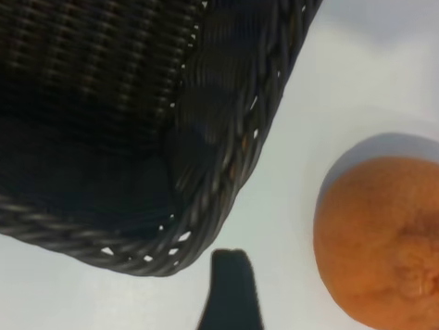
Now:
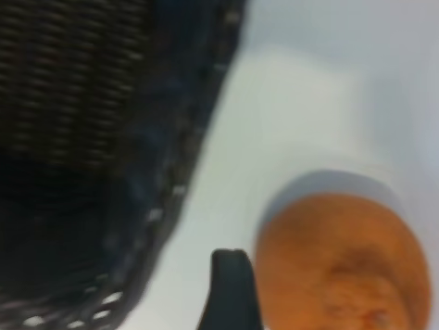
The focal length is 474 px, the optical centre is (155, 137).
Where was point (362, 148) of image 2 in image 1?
[430, 114]
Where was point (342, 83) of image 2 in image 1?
[414, 44]
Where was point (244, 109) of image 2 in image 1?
[306, 68]
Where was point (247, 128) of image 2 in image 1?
[309, 87]
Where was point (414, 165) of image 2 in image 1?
out of view
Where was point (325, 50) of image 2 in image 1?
[399, 8]
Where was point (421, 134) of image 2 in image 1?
out of view
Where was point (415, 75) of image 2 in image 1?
out of view
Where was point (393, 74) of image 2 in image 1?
out of view
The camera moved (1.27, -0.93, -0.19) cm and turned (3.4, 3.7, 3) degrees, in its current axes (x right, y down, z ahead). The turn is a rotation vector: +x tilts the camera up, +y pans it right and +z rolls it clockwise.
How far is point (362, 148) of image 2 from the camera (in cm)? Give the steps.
In image 1: (430, 114)
Lens distortion: small
With the camera's turn undone = (430, 114) rotated by (-3.4, -3.7, -3) degrees = (389, 129)
Parallax in x = 389 - 362 = 27 px
Pixels from centre = 389 - 155 = 234 px
Depth = (focal length · move right - pixels from centre · move ahead) / parallax = (474 · 1.27 - 234 · (-0.19)) / 27 = (601.98 - (-44.46)) / 27 = 646.44 / 27 = 23.9 cm
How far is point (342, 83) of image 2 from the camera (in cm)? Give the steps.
In image 1: (414, 44)
Lens distortion: small
With the camera's turn undone = (414, 44) rotated by (-3.4, -3.7, -3) degrees = (369, 63)
Parallax in x = 369 - 342 = 27 px
Pixels from centre = 369 - 155 = 214 px
Depth = (focal length · move right - pixels from centre · move ahead) / parallax = (474 · 1.27 - 214 · (-0.19)) / 27 = (601.98 - (-40.66)) / 27 = 642.64 / 27 = 23.8 cm
